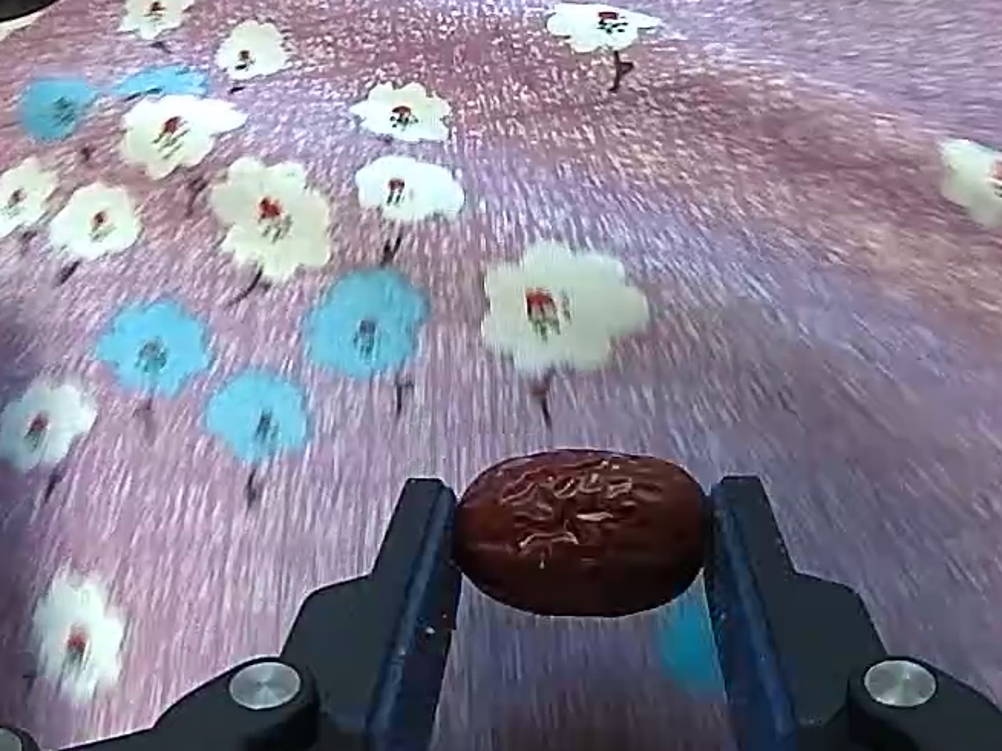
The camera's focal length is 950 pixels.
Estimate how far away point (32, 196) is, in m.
0.179
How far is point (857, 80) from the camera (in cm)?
19.4
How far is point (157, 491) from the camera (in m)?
0.146
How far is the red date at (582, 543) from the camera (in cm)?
11.8
